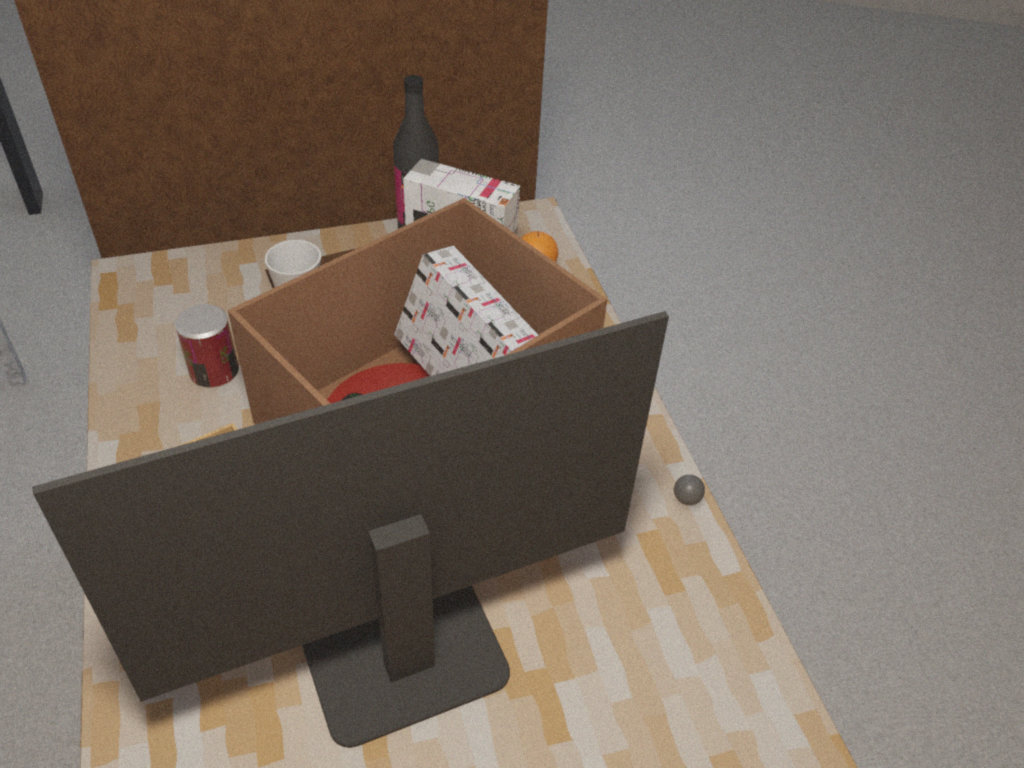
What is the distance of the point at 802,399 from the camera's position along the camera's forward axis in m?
2.615

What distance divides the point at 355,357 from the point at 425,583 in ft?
1.788

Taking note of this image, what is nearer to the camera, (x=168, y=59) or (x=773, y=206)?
(x=168, y=59)

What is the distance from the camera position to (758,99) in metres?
3.727

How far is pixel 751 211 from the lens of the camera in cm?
321.1

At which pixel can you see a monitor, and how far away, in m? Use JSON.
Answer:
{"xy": [360, 526], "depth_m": 0.943}

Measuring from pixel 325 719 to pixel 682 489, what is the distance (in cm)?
54.8

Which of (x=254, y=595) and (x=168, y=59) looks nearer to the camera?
(x=254, y=595)

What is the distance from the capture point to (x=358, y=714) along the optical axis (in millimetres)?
1101

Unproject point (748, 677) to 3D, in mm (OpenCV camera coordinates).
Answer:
(284, 353, 1162)

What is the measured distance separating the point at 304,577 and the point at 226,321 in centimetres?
56.6

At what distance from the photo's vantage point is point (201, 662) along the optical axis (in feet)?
3.250

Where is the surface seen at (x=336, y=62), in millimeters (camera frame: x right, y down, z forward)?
(-305, -558, 1678)

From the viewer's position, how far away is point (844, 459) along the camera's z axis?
8.111 ft

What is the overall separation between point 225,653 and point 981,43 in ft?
13.957

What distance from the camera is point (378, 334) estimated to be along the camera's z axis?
148.0 cm

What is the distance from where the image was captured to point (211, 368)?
1.426 meters

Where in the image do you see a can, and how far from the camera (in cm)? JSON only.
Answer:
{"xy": [207, 345], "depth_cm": 139.4}

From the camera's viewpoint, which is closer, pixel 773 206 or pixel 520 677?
pixel 520 677
